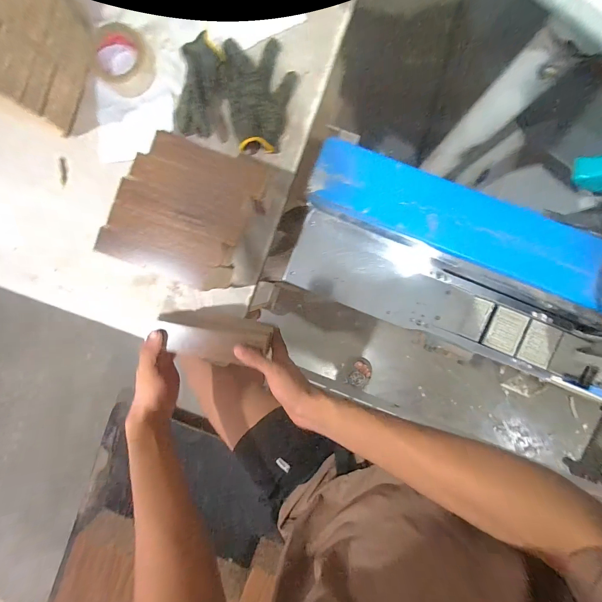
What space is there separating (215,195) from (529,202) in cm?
96.0

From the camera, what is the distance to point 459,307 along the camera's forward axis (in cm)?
53.5

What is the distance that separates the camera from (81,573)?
4.387 ft

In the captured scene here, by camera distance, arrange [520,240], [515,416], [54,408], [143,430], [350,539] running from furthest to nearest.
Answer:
[54,408]
[515,416]
[520,240]
[143,430]
[350,539]

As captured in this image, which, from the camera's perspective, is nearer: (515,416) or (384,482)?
(384,482)

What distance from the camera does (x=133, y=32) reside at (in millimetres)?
530

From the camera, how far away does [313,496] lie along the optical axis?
1.485ft

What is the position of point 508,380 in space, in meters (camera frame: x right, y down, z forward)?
(1.009, 0.387, 1.404)

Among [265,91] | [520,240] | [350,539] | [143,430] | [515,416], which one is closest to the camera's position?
[350,539]

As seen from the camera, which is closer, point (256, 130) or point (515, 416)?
point (256, 130)

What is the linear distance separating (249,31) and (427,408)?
5.127ft

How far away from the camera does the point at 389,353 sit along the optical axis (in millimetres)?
1446

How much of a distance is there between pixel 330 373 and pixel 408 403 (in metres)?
0.430

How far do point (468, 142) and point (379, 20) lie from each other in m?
1.013

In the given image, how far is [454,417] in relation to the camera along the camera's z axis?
1.454 meters

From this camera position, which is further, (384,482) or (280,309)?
(280,309)

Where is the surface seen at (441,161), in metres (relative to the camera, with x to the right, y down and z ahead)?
(0.320, -0.319, 0.660)

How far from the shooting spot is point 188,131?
1.779 feet

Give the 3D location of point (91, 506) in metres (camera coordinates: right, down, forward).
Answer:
(-1.040, 1.018, 1.436)

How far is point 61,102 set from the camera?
1.713ft

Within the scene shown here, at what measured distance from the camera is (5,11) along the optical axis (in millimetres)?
410

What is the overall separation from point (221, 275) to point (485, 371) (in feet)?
4.718

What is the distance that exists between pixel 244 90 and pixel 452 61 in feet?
3.456
